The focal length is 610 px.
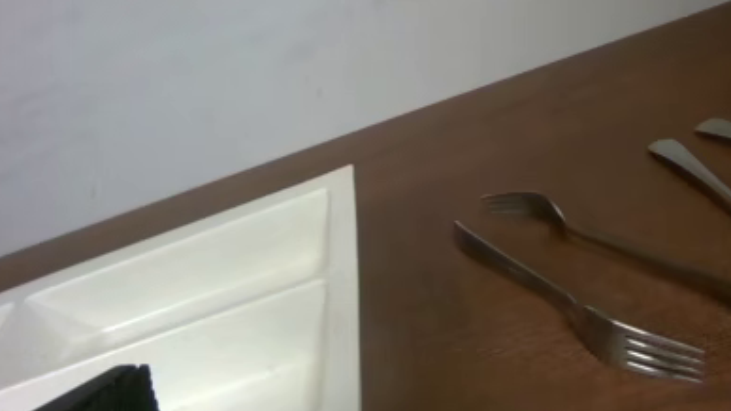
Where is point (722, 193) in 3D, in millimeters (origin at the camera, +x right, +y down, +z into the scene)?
(213, -7, 341)

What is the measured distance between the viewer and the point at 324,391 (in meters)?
0.289

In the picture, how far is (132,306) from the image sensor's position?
0.470 metres

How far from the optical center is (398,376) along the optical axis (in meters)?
0.333

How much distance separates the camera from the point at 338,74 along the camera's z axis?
598 millimetres

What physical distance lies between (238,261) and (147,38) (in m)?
0.260

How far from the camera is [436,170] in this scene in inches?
19.71

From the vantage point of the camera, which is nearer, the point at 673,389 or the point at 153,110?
the point at 673,389

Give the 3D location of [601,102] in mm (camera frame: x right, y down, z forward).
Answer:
(198, -86, 488)

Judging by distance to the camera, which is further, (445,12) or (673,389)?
(445,12)

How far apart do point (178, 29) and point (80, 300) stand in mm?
257

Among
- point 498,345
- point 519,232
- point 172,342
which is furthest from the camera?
point 519,232

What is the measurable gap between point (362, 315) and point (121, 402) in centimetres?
29.8

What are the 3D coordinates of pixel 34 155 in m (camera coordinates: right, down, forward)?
(-0.326, -0.051, 0.649)

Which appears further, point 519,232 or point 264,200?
point 264,200

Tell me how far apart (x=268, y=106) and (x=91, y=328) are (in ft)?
0.838

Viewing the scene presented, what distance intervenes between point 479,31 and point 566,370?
0.375 metres

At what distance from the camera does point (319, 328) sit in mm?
353

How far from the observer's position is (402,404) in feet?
1.039

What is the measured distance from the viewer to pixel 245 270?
454mm

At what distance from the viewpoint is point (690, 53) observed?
49.6 cm

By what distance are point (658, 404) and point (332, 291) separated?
6.73 inches

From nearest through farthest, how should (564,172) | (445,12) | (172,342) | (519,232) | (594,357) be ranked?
(594,357), (172,342), (519,232), (564,172), (445,12)
